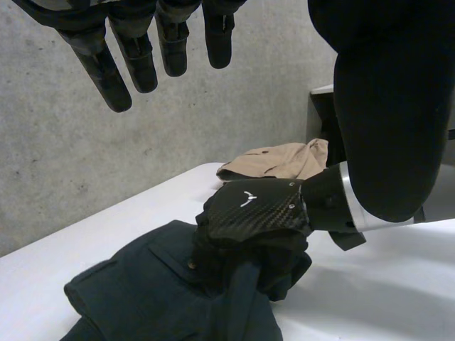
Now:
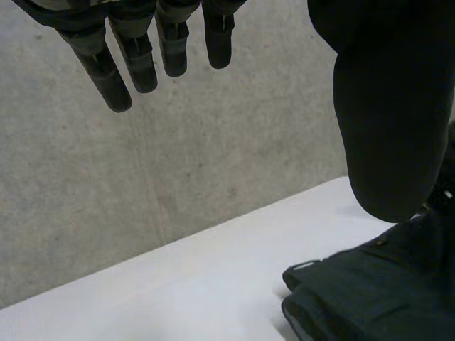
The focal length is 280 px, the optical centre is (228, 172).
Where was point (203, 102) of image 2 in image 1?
[31, 85]
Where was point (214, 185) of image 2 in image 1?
[57, 182]
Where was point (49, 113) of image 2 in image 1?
out of view
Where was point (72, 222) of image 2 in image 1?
out of view
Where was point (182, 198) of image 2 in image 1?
[11, 202]
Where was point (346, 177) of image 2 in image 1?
[210, 163]
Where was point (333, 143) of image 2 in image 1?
[195, 131]
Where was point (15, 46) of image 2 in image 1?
out of view
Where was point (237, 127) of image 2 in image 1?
[82, 115]
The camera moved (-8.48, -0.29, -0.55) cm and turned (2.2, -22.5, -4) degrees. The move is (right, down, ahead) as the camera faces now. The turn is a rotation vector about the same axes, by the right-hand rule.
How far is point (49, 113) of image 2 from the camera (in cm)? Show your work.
Match in image 1: out of view, so can't triangulate
Depth: about 54.7 cm
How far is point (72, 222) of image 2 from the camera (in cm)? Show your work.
Match in image 1: out of view, so can't triangulate
Depth: about 58.5 cm
